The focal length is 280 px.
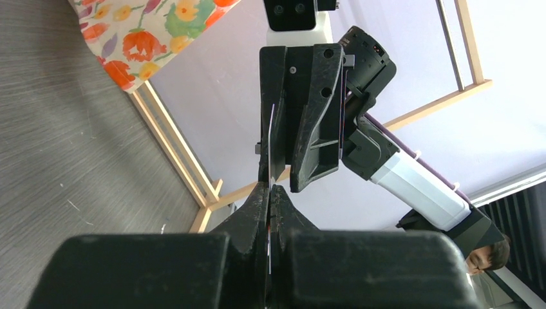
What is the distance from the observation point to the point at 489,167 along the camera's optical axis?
2.502 ft

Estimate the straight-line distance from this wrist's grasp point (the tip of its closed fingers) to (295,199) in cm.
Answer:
64.5

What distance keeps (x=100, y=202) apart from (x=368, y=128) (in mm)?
333

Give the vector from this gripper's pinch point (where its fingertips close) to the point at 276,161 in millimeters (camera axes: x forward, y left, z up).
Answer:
(43, -5, 14)

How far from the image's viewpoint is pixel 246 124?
684mm

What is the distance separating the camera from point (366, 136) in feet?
1.04

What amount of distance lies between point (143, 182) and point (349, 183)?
1.747 feet

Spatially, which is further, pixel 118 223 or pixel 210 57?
pixel 210 57

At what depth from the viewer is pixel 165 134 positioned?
525 mm

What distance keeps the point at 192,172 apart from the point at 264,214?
0.48 metres

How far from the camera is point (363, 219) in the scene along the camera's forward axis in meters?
0.82

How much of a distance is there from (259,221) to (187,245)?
0.06m

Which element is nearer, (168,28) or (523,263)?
(168,28)

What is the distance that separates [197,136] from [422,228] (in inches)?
20.50

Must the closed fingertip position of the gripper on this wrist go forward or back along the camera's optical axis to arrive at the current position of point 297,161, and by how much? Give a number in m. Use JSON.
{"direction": "forward", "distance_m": 0.025}

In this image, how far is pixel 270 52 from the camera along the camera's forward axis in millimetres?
222

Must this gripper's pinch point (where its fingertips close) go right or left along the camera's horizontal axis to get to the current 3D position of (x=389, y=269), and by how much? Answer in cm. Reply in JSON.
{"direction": "right", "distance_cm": 1.6}

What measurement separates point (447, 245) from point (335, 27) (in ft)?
2.07

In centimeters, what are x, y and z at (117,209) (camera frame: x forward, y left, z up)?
(35.7, 20.1, -6.9)

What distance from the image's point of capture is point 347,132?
31.3 centimetres

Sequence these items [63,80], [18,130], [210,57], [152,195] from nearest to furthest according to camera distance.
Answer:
[18,130] → [63,80] → [152,195] → [210,57]

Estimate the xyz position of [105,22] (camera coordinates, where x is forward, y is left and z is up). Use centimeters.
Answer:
(33.1, 20.1, 16.1)

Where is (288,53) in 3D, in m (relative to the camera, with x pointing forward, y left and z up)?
(0.227, -0.013, 0.084)

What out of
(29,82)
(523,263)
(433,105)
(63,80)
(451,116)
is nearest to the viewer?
(29,82)

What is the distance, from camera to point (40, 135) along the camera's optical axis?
0.30 m

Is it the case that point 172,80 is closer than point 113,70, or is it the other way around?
point 113,70

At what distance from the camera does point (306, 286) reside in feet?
0.10
